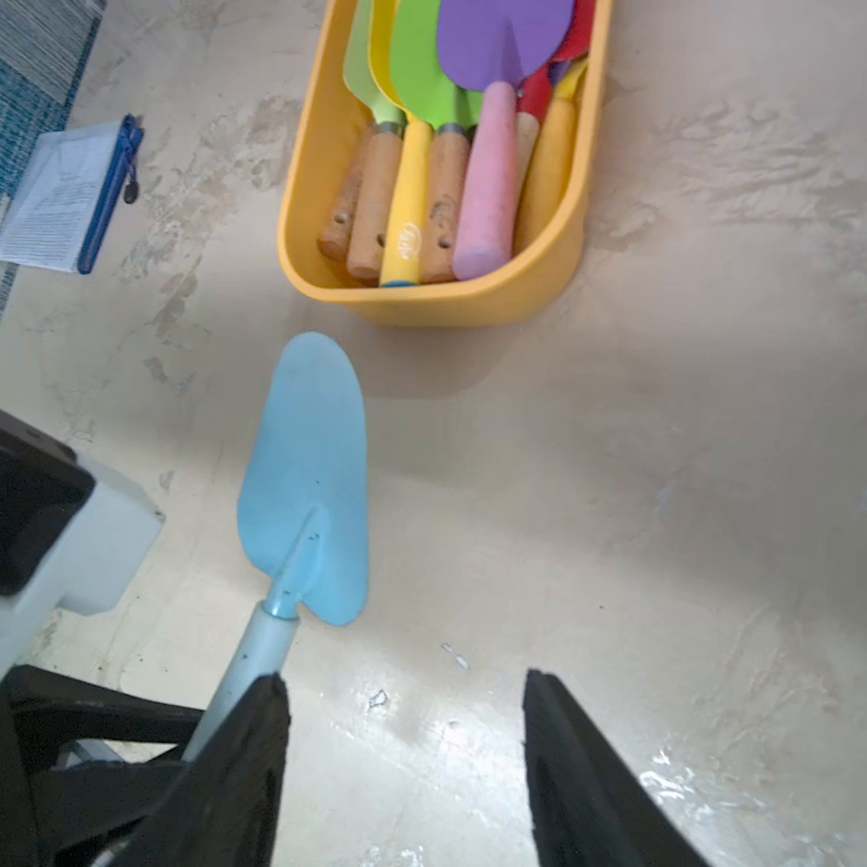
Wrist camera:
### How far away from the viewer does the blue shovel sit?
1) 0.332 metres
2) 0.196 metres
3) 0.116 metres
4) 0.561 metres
2)

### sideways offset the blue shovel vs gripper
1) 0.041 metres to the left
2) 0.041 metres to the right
1)

